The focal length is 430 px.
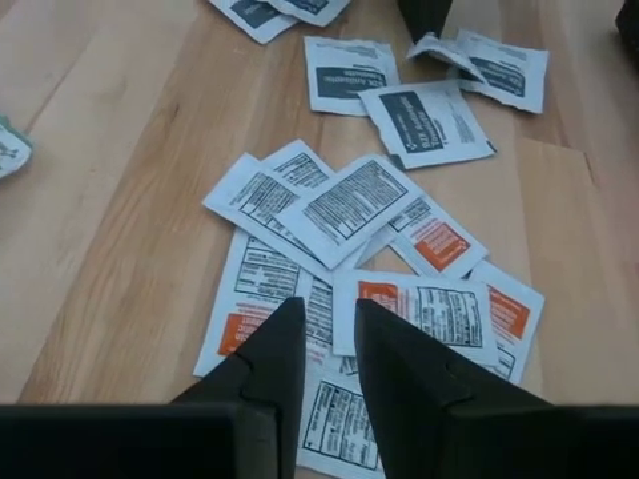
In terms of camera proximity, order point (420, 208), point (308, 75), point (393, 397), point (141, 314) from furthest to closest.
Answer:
1. point (308, 75)
2. point (420, 208)
3. point (141, 314)
4. point (393, 397)

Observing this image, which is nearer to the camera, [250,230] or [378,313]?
[378,313]

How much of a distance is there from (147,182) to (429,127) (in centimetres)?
13.6

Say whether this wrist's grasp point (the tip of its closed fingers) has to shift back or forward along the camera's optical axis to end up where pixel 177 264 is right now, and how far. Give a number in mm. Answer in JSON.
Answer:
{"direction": "forward", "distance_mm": 48}

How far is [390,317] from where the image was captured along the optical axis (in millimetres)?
95

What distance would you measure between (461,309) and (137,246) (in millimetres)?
124

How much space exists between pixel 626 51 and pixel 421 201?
0.681ft

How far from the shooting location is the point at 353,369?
149 millimetres

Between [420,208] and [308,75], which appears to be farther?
[308,75]

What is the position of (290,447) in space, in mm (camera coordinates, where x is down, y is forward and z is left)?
(36, 73, 5)

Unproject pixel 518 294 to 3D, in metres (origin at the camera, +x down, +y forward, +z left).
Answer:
(0.022, 0.180, -0.079)

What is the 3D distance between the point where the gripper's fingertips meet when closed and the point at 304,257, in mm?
56

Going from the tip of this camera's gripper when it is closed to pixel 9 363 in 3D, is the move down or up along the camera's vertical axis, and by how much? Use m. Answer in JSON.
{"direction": "down", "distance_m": 0.021}

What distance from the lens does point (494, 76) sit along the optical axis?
246 millimetres

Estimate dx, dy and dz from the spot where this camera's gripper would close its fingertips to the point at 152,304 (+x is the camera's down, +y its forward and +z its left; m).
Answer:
(0.004, 0.039, 0.061)

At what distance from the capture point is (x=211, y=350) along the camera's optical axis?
0.144m

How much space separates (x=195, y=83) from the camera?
203mm

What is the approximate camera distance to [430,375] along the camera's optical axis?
0.223ft

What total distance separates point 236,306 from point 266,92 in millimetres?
112

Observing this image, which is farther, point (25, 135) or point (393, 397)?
point (25, 135)

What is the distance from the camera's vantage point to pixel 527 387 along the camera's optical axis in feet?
0.533

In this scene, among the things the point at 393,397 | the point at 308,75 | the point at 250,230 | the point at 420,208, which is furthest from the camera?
the point at 308,75

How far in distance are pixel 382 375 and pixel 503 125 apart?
0.621ft

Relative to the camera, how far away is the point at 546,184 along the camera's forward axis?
21.6 centimetres

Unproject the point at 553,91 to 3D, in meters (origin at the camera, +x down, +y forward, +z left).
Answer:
(-0.084, 0.255, -0.132)

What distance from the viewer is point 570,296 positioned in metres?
0.187

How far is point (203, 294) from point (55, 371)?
53mm
